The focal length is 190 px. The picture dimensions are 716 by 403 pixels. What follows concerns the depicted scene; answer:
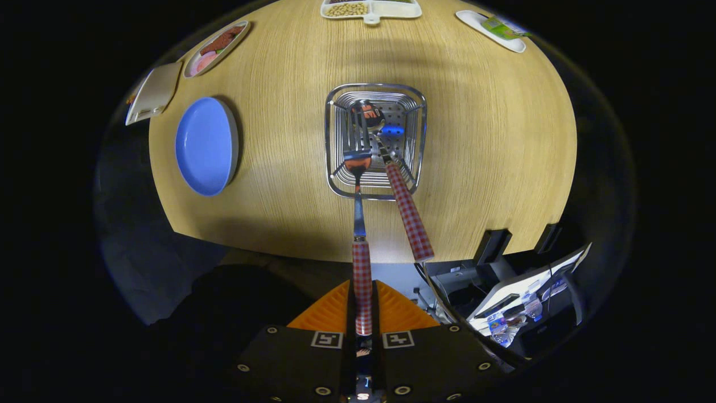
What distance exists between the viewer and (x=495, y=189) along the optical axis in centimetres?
22.0

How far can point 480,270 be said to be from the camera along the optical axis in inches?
26.20

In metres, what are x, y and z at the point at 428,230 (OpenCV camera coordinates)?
(0.107, 0.051, 0.268)

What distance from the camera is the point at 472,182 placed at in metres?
0.222

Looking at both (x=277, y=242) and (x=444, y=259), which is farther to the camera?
(x=277, y=242)

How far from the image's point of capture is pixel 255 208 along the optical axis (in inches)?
12.03

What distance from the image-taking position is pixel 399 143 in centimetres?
21.3

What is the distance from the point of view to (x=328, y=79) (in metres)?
0.189

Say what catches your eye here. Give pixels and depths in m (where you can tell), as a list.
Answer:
- spoon (410, 214)
- blue plate (205, 146)
- fork (362, 268): 0.113 m
- round wooden table (496, 143): 0.190 m
- food tray (215, 47)
- beige lid (154, 91)

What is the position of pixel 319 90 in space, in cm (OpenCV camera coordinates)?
(-5.2, -16.5, 19.8)

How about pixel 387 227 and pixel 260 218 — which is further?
pixel 260 218

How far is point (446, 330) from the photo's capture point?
58 millimetres

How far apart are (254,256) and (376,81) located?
43.7 cm

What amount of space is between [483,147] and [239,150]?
0.366 m

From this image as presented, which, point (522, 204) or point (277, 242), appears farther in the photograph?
point (277, 242)

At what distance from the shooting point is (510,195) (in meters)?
0.218

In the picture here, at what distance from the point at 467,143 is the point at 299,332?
268 millimetres

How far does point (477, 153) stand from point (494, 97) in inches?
4.01
